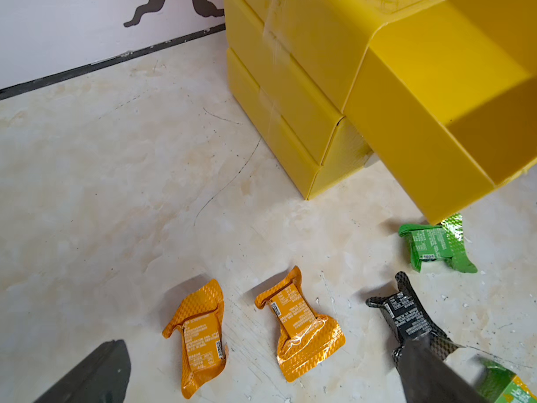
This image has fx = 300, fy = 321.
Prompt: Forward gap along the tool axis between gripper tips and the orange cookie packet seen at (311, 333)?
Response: 14.2 centimeters

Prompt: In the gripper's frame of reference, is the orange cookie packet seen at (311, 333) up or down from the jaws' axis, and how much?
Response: Down: 16.5 centimeters

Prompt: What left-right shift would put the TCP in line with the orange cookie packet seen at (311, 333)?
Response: Right: 5.5 centimeters

